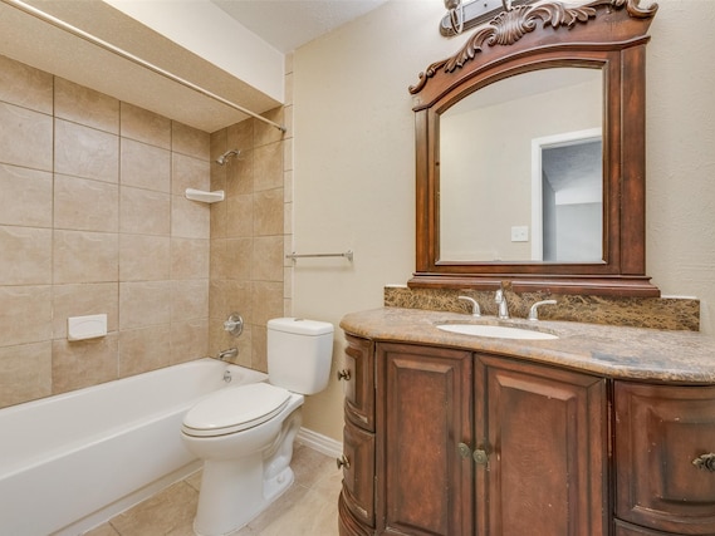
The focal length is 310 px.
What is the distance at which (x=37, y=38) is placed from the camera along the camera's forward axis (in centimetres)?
141

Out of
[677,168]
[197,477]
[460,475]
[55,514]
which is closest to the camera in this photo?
[460,475]

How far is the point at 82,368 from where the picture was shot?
178cm

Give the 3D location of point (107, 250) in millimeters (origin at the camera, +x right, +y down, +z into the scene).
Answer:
(-1494, -106, 1898)

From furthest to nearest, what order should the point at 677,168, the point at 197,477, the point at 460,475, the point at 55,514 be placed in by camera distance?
the point at 197,477 → the point at 55,514 → the point at 677,168 → the point at 460,475

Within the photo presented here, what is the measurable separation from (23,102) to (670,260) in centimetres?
286

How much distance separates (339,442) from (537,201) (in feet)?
5.13

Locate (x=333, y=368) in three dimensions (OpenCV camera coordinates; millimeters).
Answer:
(-134, 570, 1787)

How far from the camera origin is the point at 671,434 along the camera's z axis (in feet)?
2.03

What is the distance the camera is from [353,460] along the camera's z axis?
104 centimetres

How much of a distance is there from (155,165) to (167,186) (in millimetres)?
148

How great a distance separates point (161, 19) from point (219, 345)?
6.32 ft

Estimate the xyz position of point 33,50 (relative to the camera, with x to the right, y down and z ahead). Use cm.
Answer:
(-152, -102, 150)

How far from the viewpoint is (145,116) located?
205 cm

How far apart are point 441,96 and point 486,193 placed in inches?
19.2

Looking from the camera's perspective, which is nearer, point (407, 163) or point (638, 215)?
point (638, 215)

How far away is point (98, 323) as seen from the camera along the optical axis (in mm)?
1833

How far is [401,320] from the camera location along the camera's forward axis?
1130 millimetres

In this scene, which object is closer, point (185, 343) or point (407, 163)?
point (407, 163)

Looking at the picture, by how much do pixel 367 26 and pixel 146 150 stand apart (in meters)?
1.56

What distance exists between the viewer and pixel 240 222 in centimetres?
220

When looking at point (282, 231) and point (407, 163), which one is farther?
point (282, 231)

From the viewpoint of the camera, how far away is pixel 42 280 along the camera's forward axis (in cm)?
166
